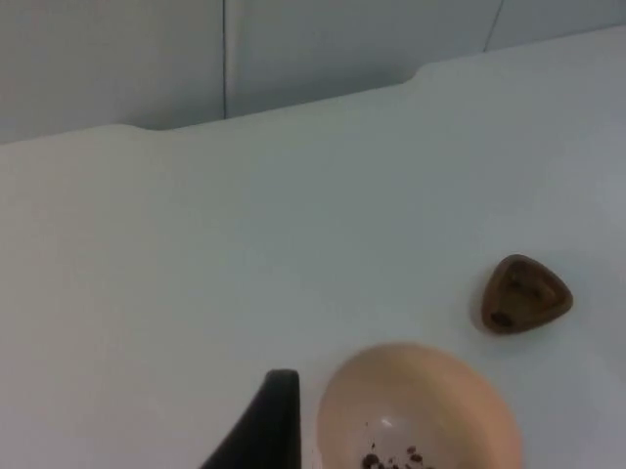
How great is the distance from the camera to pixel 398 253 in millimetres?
614

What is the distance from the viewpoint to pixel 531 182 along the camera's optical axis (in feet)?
2.334

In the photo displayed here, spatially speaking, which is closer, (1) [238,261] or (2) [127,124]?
(1) [238,261]

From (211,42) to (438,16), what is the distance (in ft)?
1.030

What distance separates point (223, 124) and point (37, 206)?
228 millimetres

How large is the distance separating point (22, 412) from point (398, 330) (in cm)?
31.7

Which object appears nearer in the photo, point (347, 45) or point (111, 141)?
point (111, 141)

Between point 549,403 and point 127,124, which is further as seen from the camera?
point 127,124

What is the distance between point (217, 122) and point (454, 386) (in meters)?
0.424

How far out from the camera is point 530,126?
2.570ft

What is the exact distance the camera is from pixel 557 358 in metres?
0.552

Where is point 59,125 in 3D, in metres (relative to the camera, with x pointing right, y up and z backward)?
(-0.281, 0.131, -0.661)

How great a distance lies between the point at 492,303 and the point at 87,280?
1.222 feet

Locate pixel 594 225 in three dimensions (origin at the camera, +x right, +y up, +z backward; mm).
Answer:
(309, 22, -674)

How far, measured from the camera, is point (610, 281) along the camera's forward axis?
0.621 m

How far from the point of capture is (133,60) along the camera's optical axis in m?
0.640

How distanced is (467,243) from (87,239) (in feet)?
1.255

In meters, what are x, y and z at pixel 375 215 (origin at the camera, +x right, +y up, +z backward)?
(0.063, 0.032, -0.646)

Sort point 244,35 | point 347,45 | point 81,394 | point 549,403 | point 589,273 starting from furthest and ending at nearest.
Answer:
1. point 347,45
2. point 244,35
3. point 589,273
4. point 549,403
5. point 81,394

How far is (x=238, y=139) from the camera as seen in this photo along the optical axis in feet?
2.303

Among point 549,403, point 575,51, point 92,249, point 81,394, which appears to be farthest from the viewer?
point 575,51

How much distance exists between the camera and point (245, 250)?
0.594 metres

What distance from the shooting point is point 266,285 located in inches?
22.38
